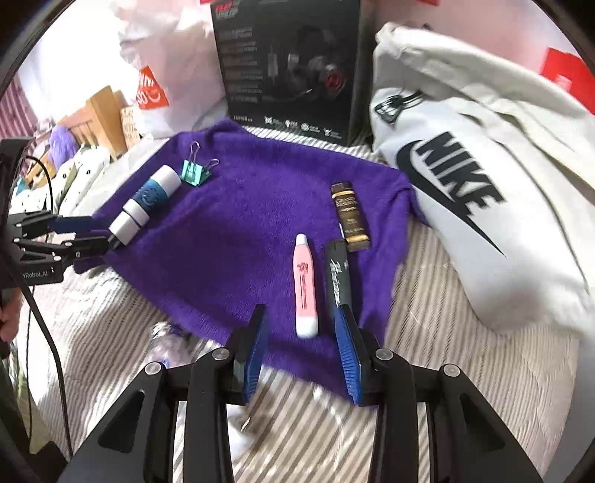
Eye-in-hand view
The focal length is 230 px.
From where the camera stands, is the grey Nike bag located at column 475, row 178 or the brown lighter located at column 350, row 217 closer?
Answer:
grey Nike bag
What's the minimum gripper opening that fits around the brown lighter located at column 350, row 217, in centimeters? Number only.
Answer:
2.4
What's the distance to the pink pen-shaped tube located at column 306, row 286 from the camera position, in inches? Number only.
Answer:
6.9
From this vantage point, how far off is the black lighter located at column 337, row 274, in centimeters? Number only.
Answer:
17.9
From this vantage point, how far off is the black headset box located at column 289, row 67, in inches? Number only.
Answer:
8.8
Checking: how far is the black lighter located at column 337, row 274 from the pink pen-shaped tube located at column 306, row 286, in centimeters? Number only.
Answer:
2.6
